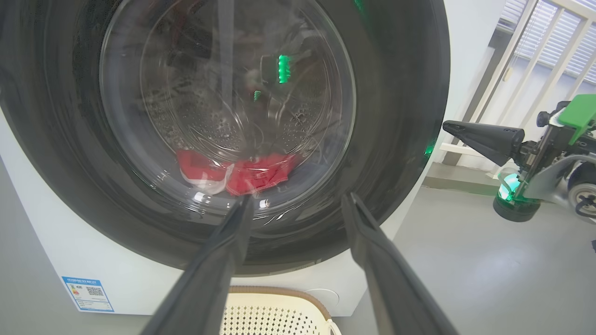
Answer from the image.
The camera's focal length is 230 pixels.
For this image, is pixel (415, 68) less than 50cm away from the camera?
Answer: yes
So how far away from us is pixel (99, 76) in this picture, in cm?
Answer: 23.7cm
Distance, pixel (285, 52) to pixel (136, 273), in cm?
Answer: 42.9cm
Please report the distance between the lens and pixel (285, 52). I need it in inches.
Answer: 11.0in
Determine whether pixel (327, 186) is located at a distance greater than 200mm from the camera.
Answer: yes
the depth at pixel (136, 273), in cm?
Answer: 37.2cm
